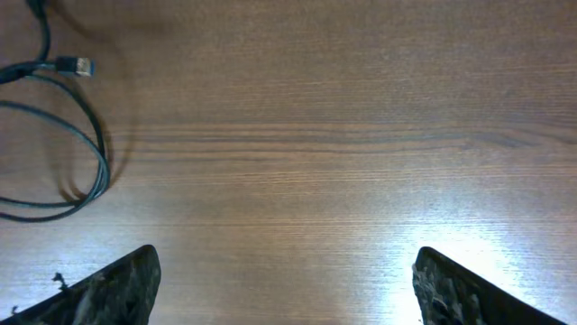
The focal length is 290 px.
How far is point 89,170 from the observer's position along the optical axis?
31.0cm

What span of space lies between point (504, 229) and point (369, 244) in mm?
132

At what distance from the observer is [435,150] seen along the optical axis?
0.279 m

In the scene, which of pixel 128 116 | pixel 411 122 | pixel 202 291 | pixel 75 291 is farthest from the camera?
pixel 202 291

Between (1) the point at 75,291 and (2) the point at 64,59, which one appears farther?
(2) the point at 64,59

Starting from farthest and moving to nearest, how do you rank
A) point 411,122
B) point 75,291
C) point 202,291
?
point 202,291
point 411,122
point 75,291

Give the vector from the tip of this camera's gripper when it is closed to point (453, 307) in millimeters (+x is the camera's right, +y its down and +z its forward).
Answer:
(43, 2, -21)

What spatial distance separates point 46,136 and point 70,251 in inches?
5.09

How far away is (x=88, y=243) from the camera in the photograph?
32.3 centimetres

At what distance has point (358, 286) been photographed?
0.305m

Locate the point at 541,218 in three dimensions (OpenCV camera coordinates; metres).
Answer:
(0.247, 0.056, 0.281)

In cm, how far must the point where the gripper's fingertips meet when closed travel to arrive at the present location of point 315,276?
23.2

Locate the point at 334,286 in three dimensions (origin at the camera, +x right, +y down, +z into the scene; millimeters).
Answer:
(50, 132, 307)

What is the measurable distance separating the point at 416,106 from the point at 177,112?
233 mm

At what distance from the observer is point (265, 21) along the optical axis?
275mm

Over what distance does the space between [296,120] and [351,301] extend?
0.199 metres

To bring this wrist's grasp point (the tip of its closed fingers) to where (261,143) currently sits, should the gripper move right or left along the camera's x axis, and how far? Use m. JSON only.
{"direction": "left", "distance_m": 0.024}

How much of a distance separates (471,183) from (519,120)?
2.83 inches

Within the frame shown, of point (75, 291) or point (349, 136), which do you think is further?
point (349, 136)

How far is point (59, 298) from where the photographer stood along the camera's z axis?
0.210 feet

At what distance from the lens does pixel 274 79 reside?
28.2 centimetres

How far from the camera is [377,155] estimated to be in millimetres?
284

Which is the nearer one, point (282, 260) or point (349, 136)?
point (349, 136)

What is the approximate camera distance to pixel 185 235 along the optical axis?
1.024ft

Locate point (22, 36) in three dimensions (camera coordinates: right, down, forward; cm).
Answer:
(-26.8, -12.7, 29.6)

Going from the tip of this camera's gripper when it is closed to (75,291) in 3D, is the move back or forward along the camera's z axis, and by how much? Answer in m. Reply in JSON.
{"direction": "back", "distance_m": 0.028}

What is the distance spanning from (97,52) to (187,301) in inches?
10.94
